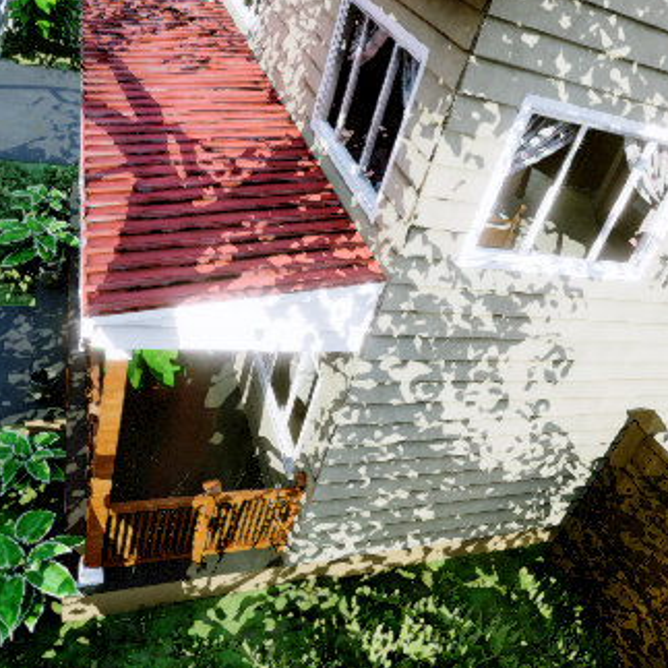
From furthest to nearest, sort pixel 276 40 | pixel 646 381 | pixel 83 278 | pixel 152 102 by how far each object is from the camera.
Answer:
pixel 276 40 → pixel 152 102 → pixel 646 381 → pixel 83 278

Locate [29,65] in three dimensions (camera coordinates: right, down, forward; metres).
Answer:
(-7.27, -6.63, 17.11)

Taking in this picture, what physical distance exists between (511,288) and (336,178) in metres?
1.91

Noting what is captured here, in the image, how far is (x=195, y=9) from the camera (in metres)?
10.4

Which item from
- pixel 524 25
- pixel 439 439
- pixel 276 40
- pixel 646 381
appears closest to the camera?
pixel 524 25

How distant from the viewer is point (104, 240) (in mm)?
5186

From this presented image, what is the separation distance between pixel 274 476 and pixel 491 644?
2982mm

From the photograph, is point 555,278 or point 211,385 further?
point 211,385

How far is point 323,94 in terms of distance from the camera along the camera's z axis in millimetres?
6452

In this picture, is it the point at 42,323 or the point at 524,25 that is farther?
the point at 42,323

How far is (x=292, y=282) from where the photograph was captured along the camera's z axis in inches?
193

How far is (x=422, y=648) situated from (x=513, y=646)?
118 cm

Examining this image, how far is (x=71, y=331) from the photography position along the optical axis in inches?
356

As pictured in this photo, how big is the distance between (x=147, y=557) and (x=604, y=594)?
5031mm

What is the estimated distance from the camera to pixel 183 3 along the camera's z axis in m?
10.6

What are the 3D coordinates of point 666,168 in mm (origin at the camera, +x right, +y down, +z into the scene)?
(2851, -1414, 5240)

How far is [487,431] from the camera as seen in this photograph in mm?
6563

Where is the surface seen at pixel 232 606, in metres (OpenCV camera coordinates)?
(-0.94, 2.70, 6.94)

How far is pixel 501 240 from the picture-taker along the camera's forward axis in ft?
21.7

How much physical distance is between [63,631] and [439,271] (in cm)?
468

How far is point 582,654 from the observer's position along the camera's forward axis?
734 centimetres

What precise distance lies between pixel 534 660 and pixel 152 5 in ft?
34.2

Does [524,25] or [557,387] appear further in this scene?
[557,387]
